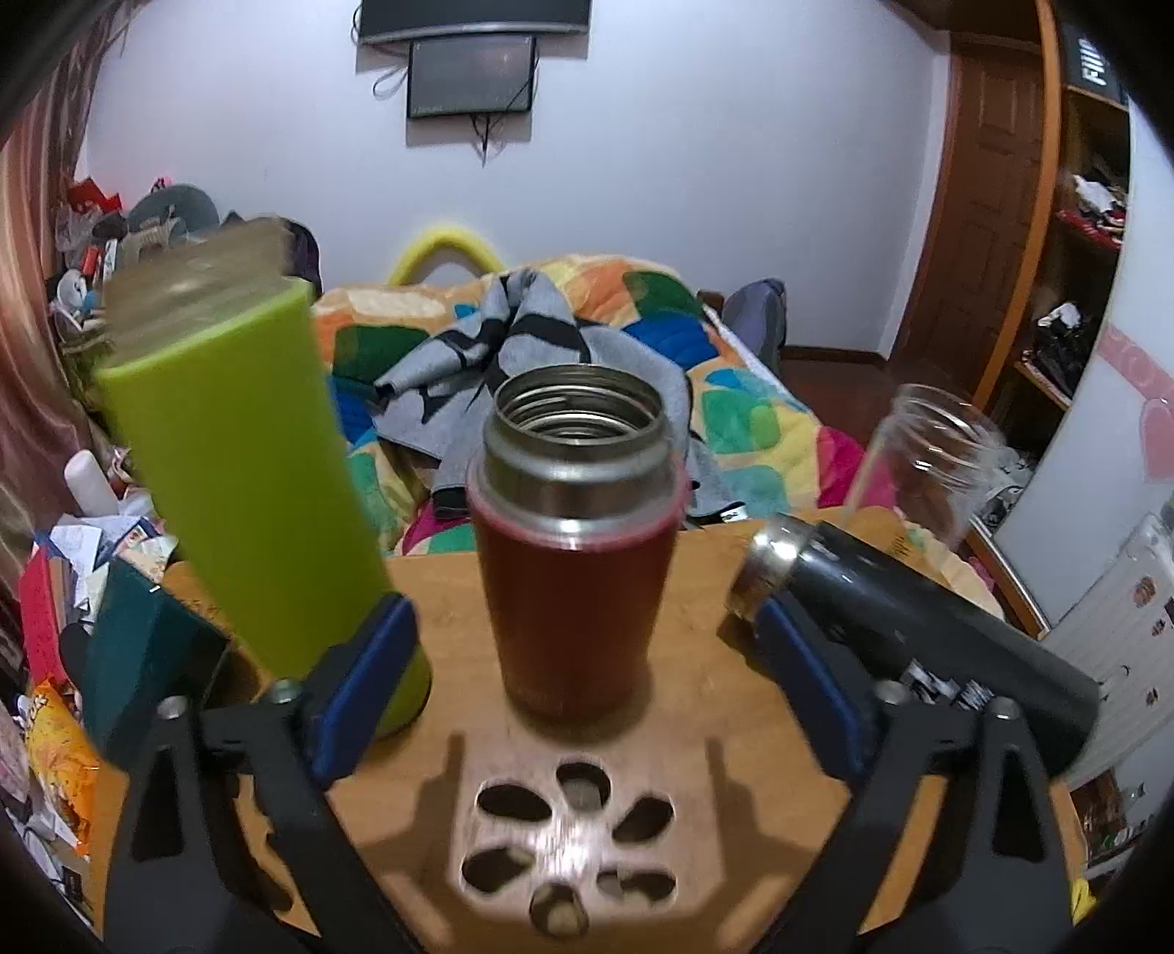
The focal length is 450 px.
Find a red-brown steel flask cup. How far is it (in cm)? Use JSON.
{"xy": [577, 544], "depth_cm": 9.8}
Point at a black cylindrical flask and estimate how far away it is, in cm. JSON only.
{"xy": [910, 624], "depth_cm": 13.5}
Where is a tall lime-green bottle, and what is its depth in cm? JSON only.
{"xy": [243, 485], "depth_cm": 7.8}
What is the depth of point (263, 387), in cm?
7.5
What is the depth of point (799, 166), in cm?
136.4
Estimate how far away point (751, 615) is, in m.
0.176
